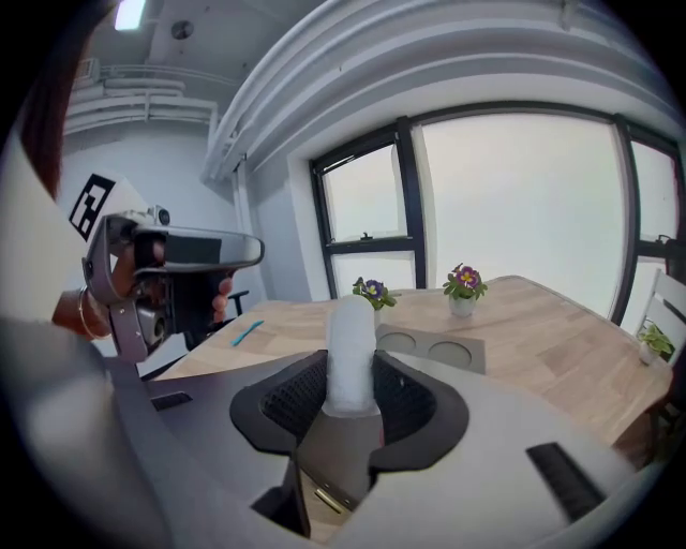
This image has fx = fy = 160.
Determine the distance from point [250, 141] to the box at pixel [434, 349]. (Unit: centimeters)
about 176.2 centimeters
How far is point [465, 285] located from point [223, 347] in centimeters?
about 77.1 centimeters
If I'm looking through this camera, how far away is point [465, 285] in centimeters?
about 38.3 centimeters
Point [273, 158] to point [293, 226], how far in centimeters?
about 73.9 centimeters
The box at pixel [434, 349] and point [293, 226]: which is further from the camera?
point [293, 226]
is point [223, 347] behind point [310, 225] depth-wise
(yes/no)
no
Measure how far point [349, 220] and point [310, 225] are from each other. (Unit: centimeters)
about 36.9 centimeters
